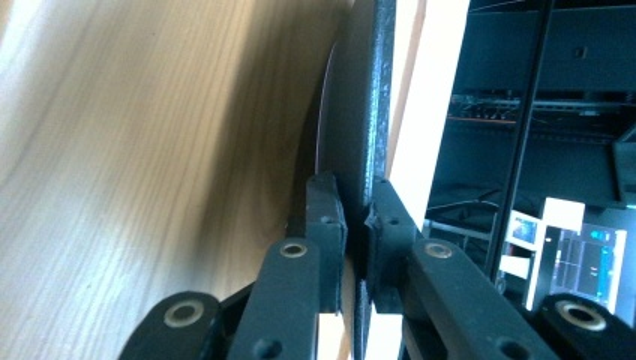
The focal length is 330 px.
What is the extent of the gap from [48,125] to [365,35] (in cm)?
9.3

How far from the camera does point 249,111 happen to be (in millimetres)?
148

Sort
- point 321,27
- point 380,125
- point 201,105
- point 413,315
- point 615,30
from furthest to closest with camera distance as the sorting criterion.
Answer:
point 615,30
point 321,27
point 201,105
point 380,125
point 413,315

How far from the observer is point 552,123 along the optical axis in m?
1.657

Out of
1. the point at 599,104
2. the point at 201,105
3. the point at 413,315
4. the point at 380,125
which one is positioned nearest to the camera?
the point at 413,315

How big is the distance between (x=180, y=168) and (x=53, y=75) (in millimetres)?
47

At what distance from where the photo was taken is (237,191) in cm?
14.9

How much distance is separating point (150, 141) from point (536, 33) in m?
1.342

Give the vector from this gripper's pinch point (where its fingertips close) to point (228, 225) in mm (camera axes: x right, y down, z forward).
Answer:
(-49, 14, 35)

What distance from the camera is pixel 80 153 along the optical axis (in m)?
0.094

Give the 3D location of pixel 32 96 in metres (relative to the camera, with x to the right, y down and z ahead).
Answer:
(-0.074, -0.021, 0.084)

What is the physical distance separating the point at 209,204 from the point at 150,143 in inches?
1.42

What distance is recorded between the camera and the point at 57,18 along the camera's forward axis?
86 millimetres

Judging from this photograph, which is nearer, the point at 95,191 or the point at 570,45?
the point at 95,191

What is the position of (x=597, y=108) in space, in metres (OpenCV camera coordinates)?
(1.319, -0.333, 1.522)

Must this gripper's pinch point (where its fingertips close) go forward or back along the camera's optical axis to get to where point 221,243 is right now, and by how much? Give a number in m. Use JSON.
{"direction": "forward", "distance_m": 0.033}

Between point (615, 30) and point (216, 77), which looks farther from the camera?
point (615, 30)

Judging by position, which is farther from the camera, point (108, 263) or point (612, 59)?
point (612, 59)

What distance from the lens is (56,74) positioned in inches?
3.43

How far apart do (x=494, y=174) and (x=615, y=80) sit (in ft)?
2.068

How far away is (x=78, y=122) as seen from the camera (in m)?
0.093

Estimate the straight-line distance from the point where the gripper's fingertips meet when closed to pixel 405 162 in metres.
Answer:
0.269

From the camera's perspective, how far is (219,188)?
14.0 cm

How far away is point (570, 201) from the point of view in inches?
55.42

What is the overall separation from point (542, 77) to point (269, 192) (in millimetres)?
1557

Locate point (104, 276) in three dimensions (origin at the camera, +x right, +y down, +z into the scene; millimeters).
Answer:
(-69, 32, 105)

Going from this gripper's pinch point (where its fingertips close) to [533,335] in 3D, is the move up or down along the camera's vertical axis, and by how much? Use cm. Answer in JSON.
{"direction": "down", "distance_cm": 1.7}
